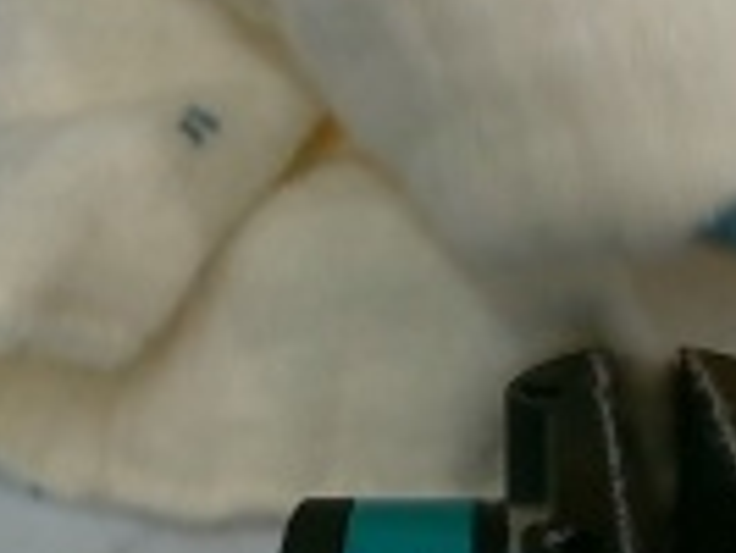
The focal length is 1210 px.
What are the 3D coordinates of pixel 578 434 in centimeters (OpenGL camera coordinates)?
(1.5, -1.1, -8.4)

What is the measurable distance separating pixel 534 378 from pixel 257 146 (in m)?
0.033

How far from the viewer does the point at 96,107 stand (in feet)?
0.347

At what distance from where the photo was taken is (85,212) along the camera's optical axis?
0.324ft

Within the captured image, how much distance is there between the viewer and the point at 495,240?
7.7cm

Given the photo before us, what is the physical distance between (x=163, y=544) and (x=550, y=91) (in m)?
0.062

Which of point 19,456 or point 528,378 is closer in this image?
point 528,378

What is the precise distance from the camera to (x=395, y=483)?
9.8 cm

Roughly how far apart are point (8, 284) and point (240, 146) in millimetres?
23

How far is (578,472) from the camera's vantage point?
0.080m

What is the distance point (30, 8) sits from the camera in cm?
10.9

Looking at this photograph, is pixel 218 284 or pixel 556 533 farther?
pixel 218 284

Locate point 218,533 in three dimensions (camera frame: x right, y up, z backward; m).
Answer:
(-0.013, -0.023, -0.106)

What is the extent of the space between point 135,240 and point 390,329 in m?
0.022

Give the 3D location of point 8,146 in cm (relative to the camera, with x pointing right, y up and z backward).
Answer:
(-2.9, 1.0, -10.4)

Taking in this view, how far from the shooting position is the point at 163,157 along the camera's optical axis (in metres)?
0.103

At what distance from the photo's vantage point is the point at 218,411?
0.102 meters

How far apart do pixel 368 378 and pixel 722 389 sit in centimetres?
3.0

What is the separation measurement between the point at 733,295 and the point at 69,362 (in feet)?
0.216

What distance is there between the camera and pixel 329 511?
8.4 centimetres
